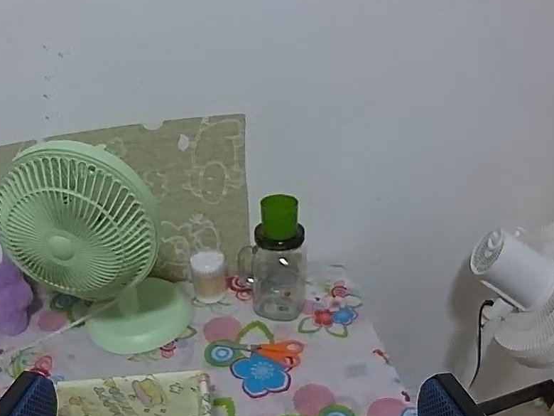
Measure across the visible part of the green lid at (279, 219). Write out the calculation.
Actual size ≈ 6.3 cm
Endpoints: (279, 194), (279, 240)
Size in pixels = 240 - 194 = 46 px
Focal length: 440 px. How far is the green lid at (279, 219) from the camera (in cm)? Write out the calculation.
Depth = focal length × actual size / size in pixels = 440 × 6.3 / 46 = 60.3 cm
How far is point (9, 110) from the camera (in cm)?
58.8
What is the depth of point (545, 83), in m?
0.656
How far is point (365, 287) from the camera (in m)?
0.845
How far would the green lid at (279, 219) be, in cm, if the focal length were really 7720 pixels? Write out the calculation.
Depth = focal length × actual size / size in pixels = 7720 × 6.3 / 46 = 1057.3 cm
